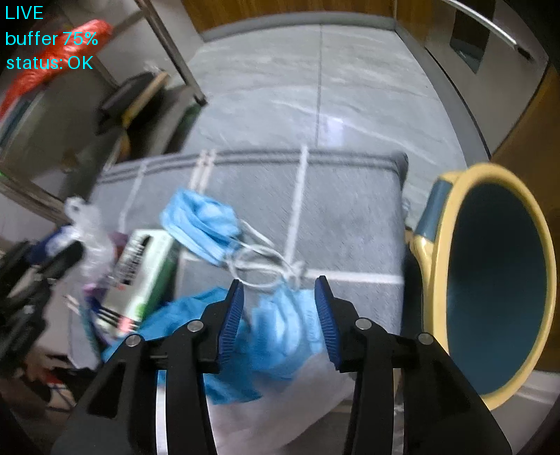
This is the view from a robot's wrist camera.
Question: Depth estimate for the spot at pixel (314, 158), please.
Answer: 221 mm

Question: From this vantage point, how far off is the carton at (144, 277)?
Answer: 176 mm

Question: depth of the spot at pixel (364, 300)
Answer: 170 mm

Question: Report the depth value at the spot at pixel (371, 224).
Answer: 188 mm

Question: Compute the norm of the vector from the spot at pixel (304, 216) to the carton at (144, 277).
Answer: 169 mm

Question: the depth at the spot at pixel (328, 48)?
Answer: 677 mm

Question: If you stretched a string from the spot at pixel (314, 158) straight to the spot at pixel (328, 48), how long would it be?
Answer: 875 mm

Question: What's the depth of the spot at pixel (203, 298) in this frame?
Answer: 179 mm

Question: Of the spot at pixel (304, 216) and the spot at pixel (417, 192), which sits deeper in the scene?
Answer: the spot at pixel (417, 192)

